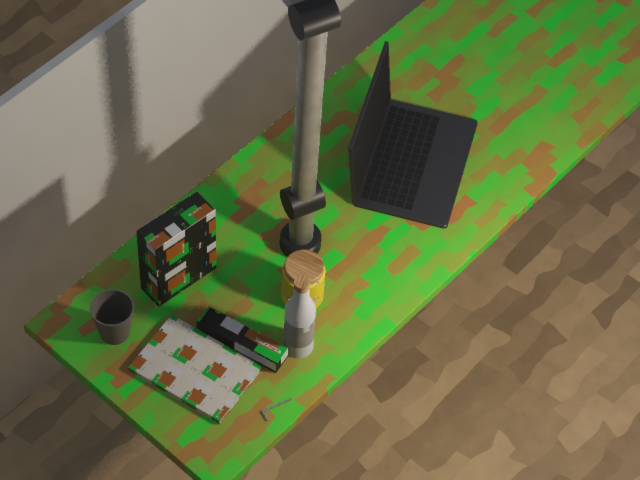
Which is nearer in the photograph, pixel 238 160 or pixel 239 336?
pixel 239 336

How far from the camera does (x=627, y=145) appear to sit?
14.884ft

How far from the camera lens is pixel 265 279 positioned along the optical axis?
350.8cm

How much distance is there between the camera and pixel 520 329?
4.191 meters

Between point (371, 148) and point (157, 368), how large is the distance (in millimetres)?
692

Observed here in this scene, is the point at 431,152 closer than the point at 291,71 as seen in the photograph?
Yes

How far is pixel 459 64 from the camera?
3.864 meters

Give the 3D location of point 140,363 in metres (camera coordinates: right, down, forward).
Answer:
(-0.353, 0.243, 3.367)

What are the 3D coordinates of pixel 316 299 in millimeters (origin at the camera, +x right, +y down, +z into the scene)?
(-7, 120, 3438)

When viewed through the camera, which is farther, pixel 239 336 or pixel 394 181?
pixel 394 181

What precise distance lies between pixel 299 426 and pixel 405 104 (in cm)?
80.9

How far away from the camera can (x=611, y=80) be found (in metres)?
3.855

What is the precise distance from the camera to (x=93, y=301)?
335.3 cm

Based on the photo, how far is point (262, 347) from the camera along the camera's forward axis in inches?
132.82

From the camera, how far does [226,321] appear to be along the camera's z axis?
340.5 centimetres

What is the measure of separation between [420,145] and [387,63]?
0.633 feet

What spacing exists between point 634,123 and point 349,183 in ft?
4.012

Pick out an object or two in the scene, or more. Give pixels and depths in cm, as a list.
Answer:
- bottle [299, 320]: 328.8 cm
- box [177, 248]: 334.9 cm
